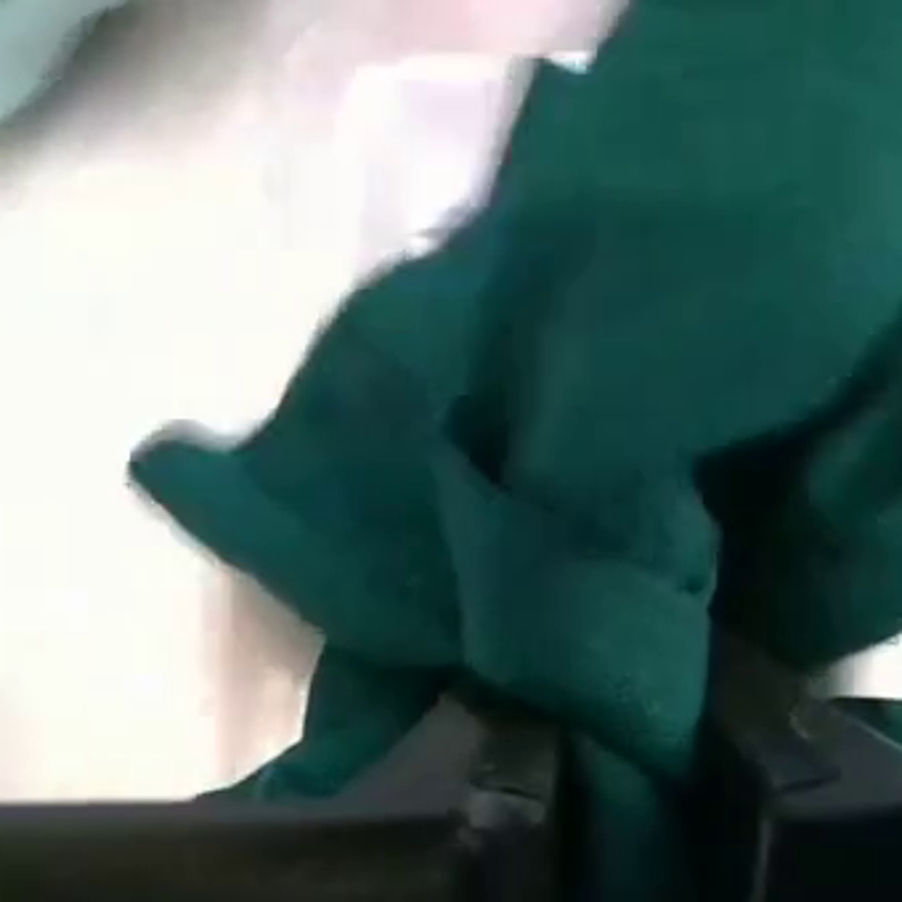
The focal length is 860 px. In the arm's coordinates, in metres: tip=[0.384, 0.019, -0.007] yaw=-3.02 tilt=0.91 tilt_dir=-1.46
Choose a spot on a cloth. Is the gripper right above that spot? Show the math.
Cloth: pixel (786, 354)
Where the gripper would land: (608, 619)
Offset right in the picture ≈ 0.015 m
Offset up in the picture ≈ 0.012 m
Picture right, in the arm's axes = (cos(yaw), sin(yaw)) = (cos(-3.02), sin(-3.02)) = (-0.993, -0.121)
Picture up, in the arm's axes = (-sin(yaw), cos(yaw)) = (0.121, -0.993)
Move = offset right × picture right + offset up × picture up = 0.015 × (-0.993, -0.121) + 0.012 × (0.121, -0.993) = (-0.013, -0.014) m
Goal = tip + move = (0.384, 0.019) + (-0.013, -0.014) = (0.371, 0.005) m
Distance to move = √((-0.013)² + (-0.014)²) = 0.019 m
Lined up (within 0.02 m)? 0.019 < 0.02, so yes
